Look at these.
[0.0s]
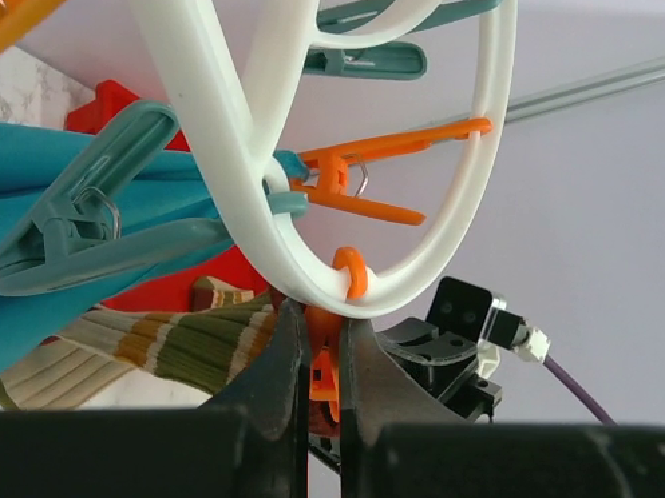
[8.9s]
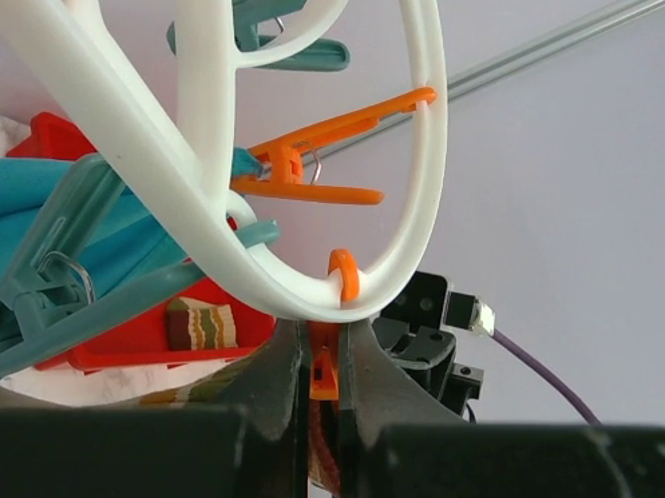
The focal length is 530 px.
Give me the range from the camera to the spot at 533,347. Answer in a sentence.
It's 79.0 cm away.
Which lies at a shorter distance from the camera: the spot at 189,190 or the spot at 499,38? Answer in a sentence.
The spot at 189,190 is nearer the lens.
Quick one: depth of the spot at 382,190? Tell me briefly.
Estimated at 90.2 cm.
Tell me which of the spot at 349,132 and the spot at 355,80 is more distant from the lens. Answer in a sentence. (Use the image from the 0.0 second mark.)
The spot at 349,132 sits farther back.
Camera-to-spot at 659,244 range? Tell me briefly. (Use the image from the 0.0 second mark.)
Somewhere near 75.0 cm.
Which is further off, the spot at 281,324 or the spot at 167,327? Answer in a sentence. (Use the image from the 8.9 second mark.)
The spot at 167,327 is the more distant one.
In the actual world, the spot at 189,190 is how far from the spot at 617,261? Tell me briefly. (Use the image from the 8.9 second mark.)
Somewhere around 81.4 cm.
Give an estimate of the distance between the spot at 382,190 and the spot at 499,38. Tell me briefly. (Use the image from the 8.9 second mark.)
Close to 30.2 cm.
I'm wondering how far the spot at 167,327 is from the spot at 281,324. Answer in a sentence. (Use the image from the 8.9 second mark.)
I get 67.6 cm.
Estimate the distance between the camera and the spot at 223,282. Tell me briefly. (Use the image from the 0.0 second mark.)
Looks like 83.7 cm.
